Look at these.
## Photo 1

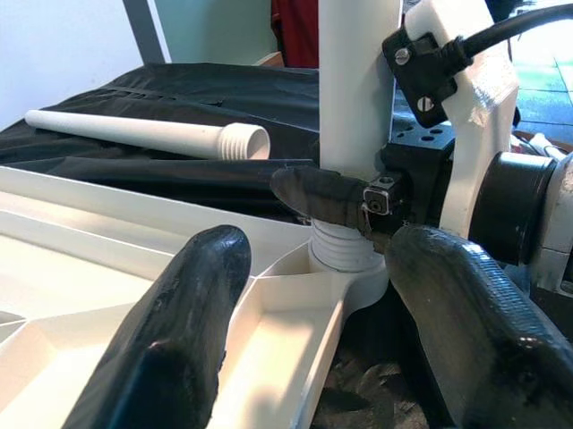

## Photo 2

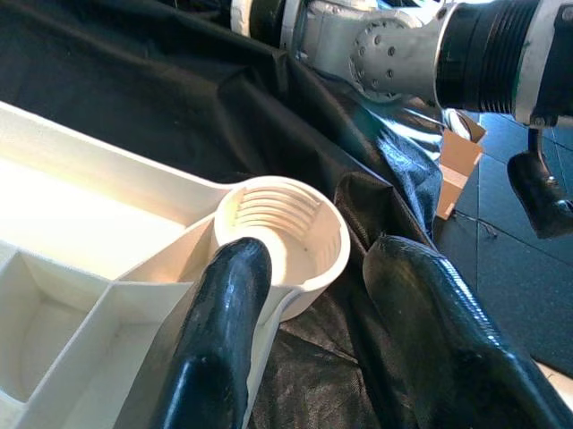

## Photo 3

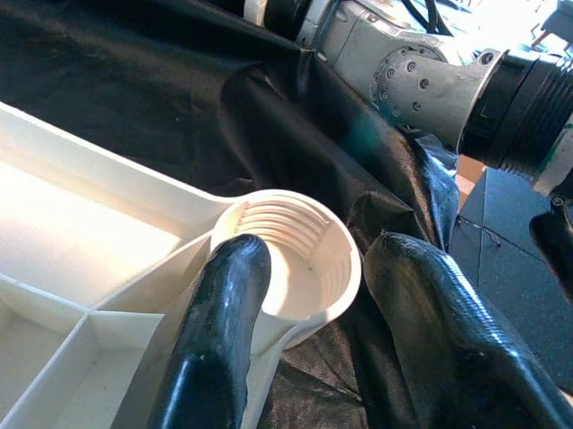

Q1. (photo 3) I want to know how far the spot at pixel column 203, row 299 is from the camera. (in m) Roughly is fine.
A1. ~0.07 m

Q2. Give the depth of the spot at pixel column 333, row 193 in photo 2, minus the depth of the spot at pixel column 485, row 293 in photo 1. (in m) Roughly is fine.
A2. 0.11 m

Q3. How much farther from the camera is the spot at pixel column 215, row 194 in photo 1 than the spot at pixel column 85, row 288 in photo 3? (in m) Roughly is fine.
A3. 0.17 m

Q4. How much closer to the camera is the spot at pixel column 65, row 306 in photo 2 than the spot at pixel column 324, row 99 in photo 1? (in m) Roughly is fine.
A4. 0.03 m

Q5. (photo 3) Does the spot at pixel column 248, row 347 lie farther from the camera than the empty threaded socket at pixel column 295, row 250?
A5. no

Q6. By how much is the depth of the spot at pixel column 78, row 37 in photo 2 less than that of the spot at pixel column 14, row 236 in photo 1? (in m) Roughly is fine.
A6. 0.06 m

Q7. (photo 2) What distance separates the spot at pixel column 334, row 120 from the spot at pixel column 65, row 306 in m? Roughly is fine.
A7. ~0.16 m

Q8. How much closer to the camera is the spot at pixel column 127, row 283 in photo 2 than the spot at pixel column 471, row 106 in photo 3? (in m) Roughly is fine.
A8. 0.06 m

